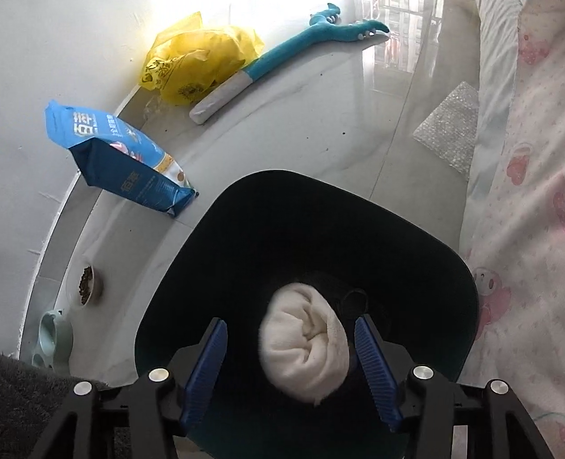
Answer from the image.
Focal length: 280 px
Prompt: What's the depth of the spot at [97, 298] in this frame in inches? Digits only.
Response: 22.1

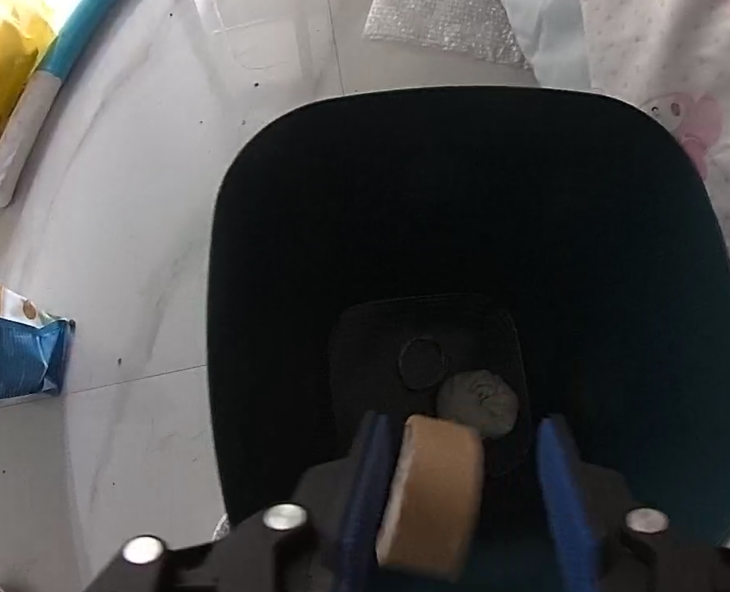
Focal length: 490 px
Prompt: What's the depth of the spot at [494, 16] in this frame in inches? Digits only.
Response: 22.0

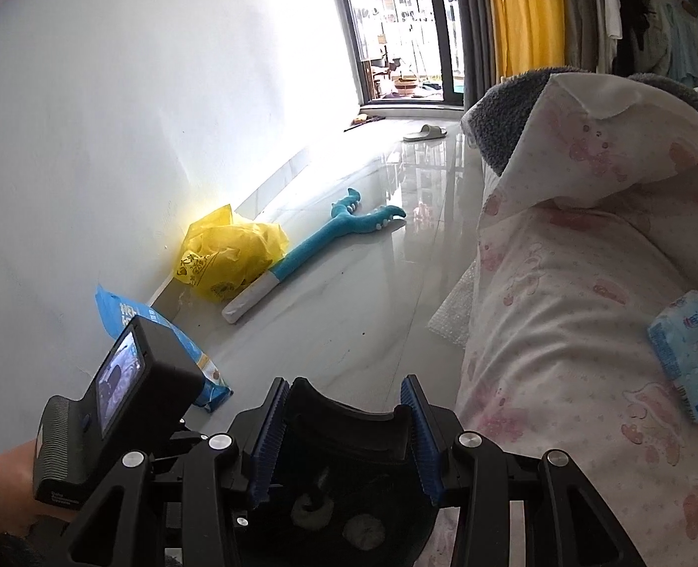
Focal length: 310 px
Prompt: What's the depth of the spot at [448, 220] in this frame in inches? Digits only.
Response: 37.5

